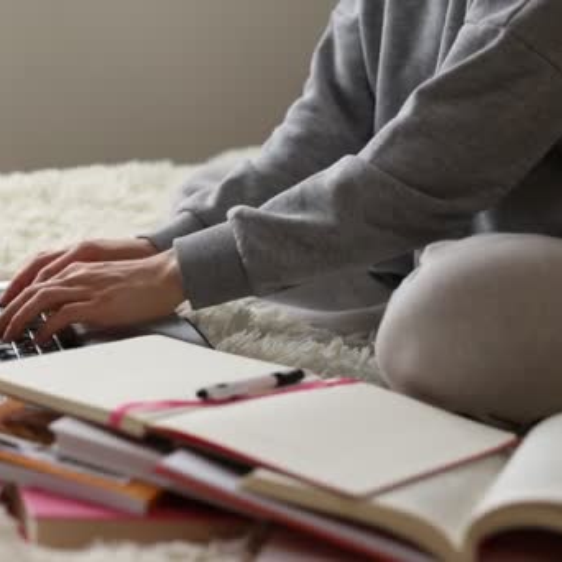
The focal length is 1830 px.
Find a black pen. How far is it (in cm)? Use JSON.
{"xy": [252, 385], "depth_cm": 99.1}
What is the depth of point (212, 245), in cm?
119.0
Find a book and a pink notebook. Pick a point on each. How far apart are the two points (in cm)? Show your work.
Book: at (248, 429), depth ≈ 92.8 cm
Pink notebook: at (115, 523), depth ≈ 91.7 cm
Offset across the image ≈ 8.2 cm
Depth offset = 92.8 − 91.7 = 1.1 cm
Straight-line distance = √(offset across the image² + depth offset²) = √(8.2² + 1.1²) = 8.3 cm
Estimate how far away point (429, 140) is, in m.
1.119
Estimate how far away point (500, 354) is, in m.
1.063
